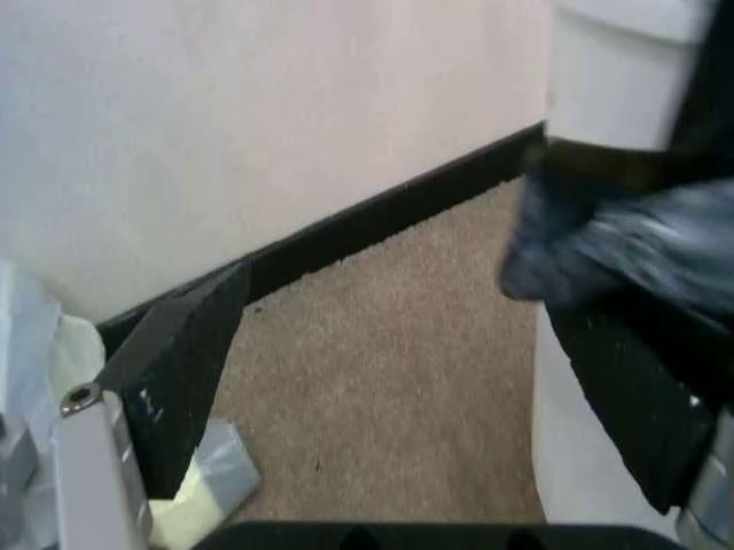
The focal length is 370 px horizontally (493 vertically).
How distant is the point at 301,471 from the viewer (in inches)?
13.01

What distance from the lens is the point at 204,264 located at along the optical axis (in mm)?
442

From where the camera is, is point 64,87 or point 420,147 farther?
point 420,147

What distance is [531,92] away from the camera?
0.511 meters

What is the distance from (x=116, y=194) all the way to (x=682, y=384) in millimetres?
446

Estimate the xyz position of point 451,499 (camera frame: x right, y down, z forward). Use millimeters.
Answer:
(67, 133, 295)

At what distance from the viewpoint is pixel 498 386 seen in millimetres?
348

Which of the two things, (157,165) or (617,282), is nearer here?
(617,282)

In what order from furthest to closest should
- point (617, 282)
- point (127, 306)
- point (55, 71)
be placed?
1. point (127, 306)
2. point (55, 71)
3. point (617, 282)

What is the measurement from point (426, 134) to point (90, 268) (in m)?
0.405

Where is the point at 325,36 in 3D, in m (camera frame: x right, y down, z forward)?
(-0.044, -0.188, 0.388)

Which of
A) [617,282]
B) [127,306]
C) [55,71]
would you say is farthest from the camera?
[127,306]

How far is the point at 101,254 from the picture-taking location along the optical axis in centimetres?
39.4

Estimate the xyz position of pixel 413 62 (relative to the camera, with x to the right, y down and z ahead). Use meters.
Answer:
(0.054, -0.187, 0.434)

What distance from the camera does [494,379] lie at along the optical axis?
13.92 inches

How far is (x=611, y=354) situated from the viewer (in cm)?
9.8

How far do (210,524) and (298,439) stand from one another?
89mm

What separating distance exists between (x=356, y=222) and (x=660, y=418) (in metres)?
0.419

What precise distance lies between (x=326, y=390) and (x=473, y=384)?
145 mm

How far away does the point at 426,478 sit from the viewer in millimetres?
308

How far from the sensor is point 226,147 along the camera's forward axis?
39.7cm

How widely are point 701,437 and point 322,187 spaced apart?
1.356 ft

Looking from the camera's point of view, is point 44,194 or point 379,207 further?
point 379,207
